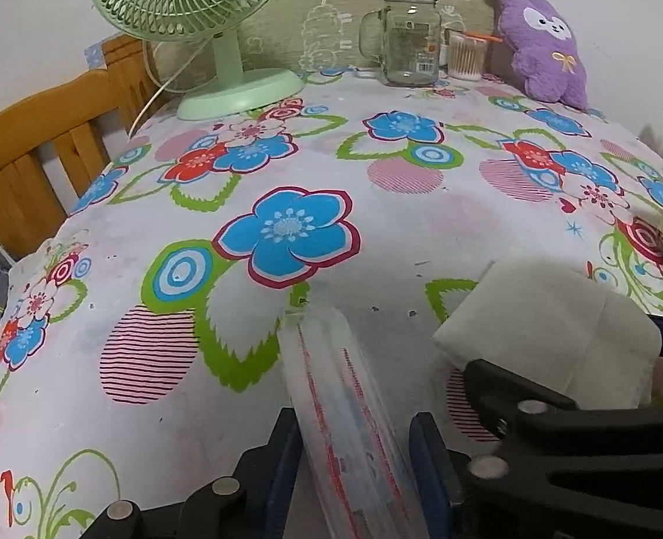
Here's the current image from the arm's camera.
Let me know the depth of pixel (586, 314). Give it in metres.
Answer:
about 0.121 m
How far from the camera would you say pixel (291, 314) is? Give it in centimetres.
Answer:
about 16.1 cm
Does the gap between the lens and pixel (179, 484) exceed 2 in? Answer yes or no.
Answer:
yes
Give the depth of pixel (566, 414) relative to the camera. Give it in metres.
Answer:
about 0.064 m
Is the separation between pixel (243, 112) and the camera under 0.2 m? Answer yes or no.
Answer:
no
